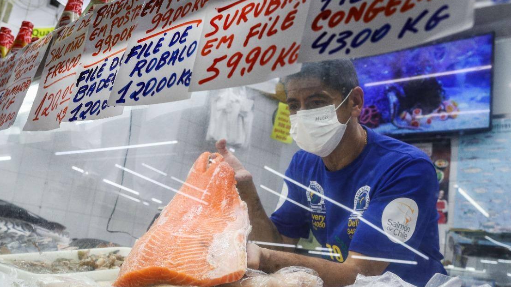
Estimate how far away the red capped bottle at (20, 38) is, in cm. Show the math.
Edge pixels: (26, 20), (12, 52)
Physical span ≈ 21.3 cm
Span in the image = √((26 − 12)² + (52 − 20)²) = 35 px
Focal length ≈ 460 px
Depth = focal length × physical span / span in the image = 460 × 21.3 / 35 = 279.9 cm
